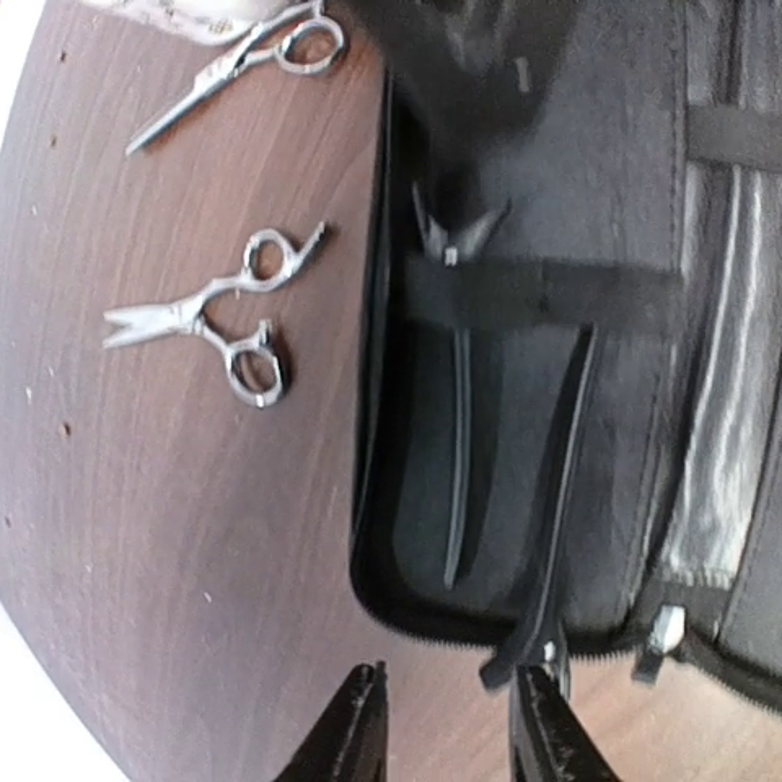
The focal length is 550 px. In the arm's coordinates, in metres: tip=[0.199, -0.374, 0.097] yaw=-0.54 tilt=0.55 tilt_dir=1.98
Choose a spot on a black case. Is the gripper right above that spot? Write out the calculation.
Black case: pixel (654, 375)
Going straight down, the gripper lands at: (555, 560)
Offset right in the picture ≈ 0.025 m
Offset up in the picture ≈ 0.055 m
Picture right, in the arm's axes = (cos(yaw), sin(yaw)) = (cos(-0.54), sin(-0.54)) = (0.858, -0.514)
Picture up, in the arm's axes = (-sin(yaw), cos(yaw)) = (0.514, 0.858)
Move = offset right * picture right + offset up * picture up = 0.025 * (0.858, -0.514) + 0.055 * (0.514, 0.858) = (0.050, 0.034) m
New position = tip + move = (0.199, -0.374) + (0.050, 0.034) = (0.249, -0.340) m
Length of the move = sqrt(0.050^2 + 0.034^2) = 0.060 m
Lined up (within 0.02 m)? 0.060 >= 0.02, so no
